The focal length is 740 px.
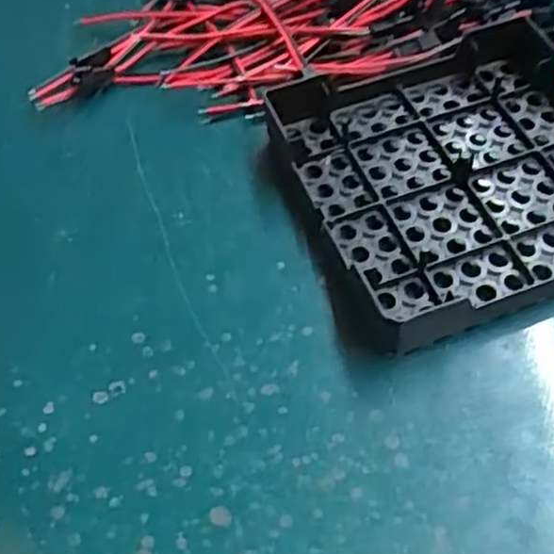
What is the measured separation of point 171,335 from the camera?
0.824 ft

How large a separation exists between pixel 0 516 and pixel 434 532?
12.7 centimetres

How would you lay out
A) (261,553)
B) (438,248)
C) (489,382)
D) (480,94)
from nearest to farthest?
(261,553) → (489,382) → (438,248) → (480,94)

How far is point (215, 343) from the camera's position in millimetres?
248

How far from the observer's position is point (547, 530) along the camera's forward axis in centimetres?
20.4

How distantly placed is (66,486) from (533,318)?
16.0 centimetres

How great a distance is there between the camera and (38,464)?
0.753 feet

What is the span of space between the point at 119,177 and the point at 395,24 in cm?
13.0

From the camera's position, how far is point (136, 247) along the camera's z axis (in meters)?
0.276

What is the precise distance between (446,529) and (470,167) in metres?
0.131

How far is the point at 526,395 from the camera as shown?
227 millimetres

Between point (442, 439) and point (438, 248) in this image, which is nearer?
point (442, 439)

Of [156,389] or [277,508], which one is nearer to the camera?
[277,508]

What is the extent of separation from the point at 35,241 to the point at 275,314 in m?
0.099

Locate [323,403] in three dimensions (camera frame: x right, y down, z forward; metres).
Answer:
(0.015, 0.040, 0.232)

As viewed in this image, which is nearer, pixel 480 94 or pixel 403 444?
pixel 403 444

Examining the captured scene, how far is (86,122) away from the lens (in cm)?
31.3

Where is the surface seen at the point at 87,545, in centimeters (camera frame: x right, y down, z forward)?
(-5.5, 7.8, 21.4)

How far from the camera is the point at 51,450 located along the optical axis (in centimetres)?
23.2

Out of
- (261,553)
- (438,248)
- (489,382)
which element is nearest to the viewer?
(261,553)

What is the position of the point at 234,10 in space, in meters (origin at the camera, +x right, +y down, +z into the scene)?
(-0.018, -0.114, 0.326)

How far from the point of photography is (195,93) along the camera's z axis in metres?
0.314

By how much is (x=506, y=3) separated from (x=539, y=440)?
0.199 meters
